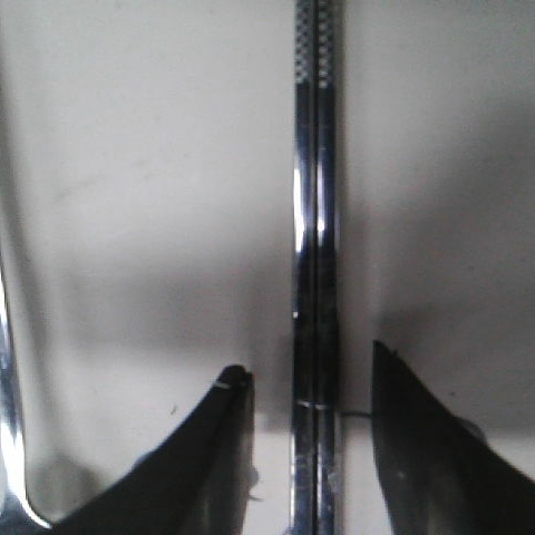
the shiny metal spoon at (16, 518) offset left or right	7.0 centimeters left
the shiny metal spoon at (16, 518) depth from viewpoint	12.8 centimeters
